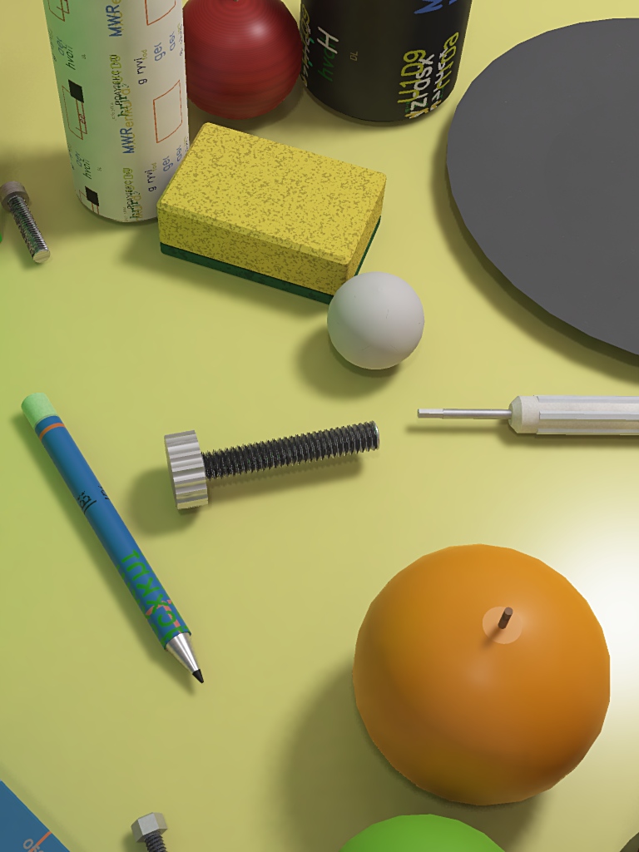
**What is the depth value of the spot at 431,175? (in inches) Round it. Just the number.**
22

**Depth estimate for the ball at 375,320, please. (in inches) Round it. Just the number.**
18

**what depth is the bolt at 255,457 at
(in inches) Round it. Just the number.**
17

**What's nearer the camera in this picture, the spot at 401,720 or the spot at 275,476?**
spot at 401,720

